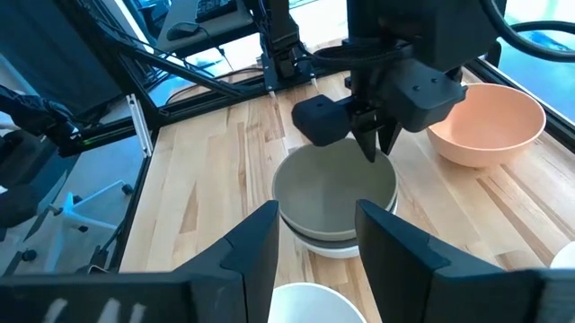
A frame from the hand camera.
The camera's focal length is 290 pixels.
distance from camera to the olive-grey bowl at <334, 187>?
Answer: I'd estimate 15.0 inches.
I need to know which of the surface at <107, 257> and the surface at <380, 90> is farther from the camera.
Answer: Probably the surface at <107, 257>.
Compare the depth of the surface at <168, 207> and the peach-orange bowl at <488, 121>; which is closer to the camera?
Answer: The peach-orange bowl at <488, 121> is nearer the lens.
How much distance separates the camera from the surface at <256, 178>?
Answer: Around 21.6 inches.
The surface at <130, 18> — depth?
Answer: About 121.2 inches.
Relative to the camera, is the surface at <86, 44> nearer than the surface at <74, 152>?
Answer: yes
